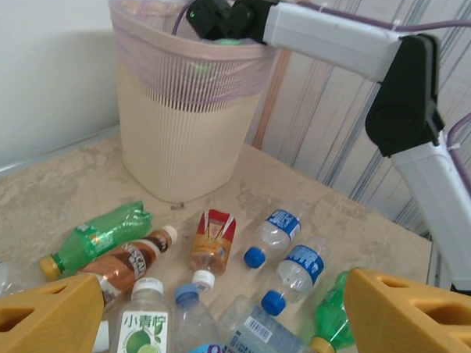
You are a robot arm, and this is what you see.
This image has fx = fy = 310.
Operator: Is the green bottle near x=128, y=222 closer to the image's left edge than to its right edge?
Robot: Yes.
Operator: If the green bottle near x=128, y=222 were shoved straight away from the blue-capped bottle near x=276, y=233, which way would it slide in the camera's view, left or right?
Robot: Left.
